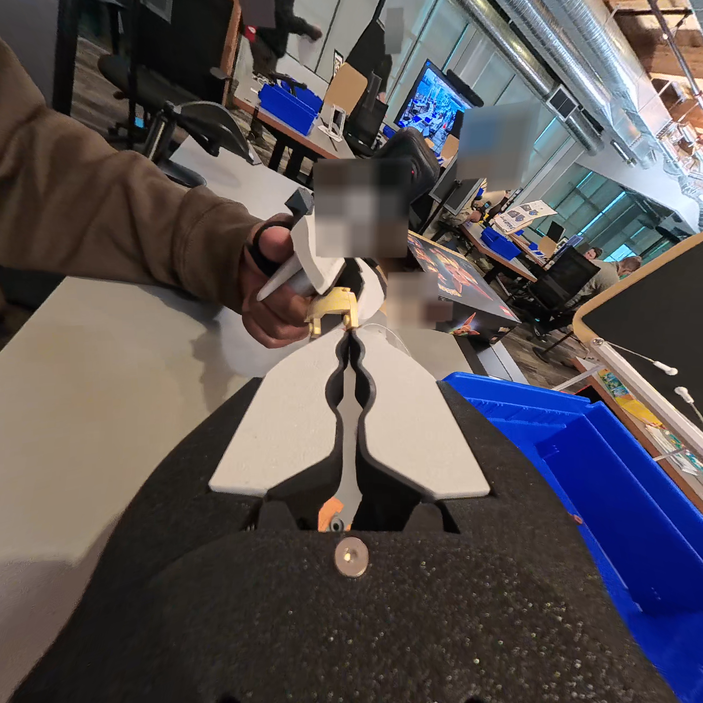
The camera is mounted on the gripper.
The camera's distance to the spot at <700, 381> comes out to 39 centimetres.
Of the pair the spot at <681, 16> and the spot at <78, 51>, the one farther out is the spot at <681, 16>.
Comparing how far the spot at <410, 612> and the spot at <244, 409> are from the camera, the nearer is the spot at <410, 612>.
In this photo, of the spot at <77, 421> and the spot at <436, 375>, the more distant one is the spot at <436, 375>.
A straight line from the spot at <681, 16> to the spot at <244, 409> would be 620 centimetres long.
